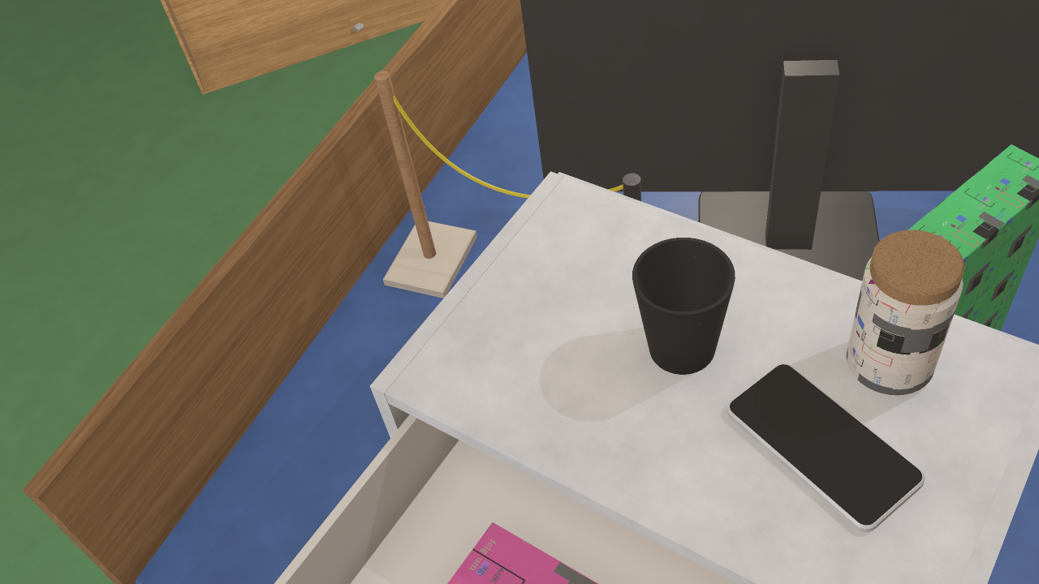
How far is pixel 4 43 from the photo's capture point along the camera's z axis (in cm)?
289.2

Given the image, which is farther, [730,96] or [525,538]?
[730,96]

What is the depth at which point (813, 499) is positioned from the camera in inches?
29.48

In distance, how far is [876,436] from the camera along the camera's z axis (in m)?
0.767

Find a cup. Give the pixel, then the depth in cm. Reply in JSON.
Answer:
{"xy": [683, 288], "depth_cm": 83.5}

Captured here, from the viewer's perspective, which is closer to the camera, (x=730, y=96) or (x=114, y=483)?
(x=114, y=483)

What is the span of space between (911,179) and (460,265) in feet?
1.827

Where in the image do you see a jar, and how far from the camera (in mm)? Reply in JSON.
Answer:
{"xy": [904, 311], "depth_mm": 716}

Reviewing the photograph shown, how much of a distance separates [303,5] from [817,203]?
6.297ft

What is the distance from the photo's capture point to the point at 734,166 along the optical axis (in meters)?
1.201

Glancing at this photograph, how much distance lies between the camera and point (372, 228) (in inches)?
51.94

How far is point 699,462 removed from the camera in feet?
2.555

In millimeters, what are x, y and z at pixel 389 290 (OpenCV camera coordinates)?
(-167, -2, 1306)

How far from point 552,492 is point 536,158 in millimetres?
631

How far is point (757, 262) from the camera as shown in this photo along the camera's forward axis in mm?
900

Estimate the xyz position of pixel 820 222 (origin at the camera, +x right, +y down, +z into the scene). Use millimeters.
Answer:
(380, -88, 1284)

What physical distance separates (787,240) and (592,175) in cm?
25.4

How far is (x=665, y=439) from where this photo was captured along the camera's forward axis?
0.795 m

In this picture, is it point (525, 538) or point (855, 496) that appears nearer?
point (855, 496)
